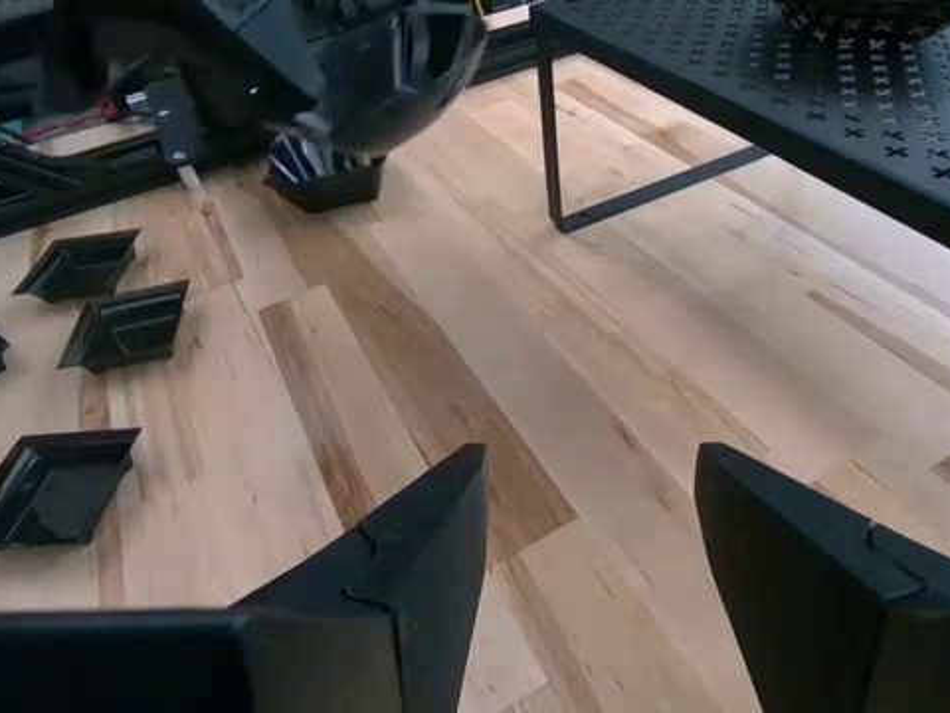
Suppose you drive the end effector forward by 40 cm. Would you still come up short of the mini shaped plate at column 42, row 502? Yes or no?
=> no
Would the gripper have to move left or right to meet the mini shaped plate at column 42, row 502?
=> left
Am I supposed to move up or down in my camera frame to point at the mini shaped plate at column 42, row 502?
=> down
